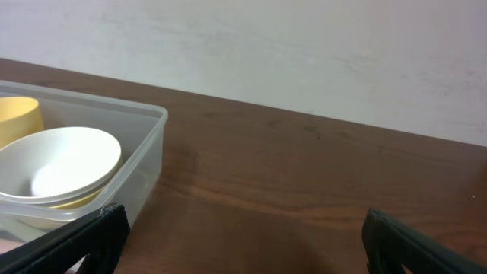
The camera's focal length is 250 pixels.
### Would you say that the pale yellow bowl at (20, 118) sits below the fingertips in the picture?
No.

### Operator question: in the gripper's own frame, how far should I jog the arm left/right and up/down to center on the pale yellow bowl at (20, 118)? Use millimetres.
In the tool frame, pointing the fingers straight at the pale yellow bowl at (20, 118) calls for a shift of 248 mm left and 24 mm down.

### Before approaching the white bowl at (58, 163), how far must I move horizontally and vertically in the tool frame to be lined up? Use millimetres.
To center the white bowl at (58, 163) on the tool axis, the gripper moves 227 mm left and 84 mm down.

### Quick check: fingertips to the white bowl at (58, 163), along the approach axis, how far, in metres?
0.186 m or so.

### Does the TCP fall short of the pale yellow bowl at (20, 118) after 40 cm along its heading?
no

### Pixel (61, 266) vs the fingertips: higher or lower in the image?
In the image, pixel (61, 266) appears lower than the fingertips.

